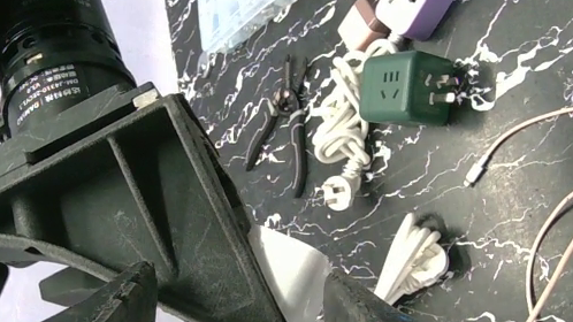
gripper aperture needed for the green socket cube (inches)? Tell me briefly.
About 3.1 in across.
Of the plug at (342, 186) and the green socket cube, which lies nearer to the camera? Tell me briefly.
Going with the green socket cube.
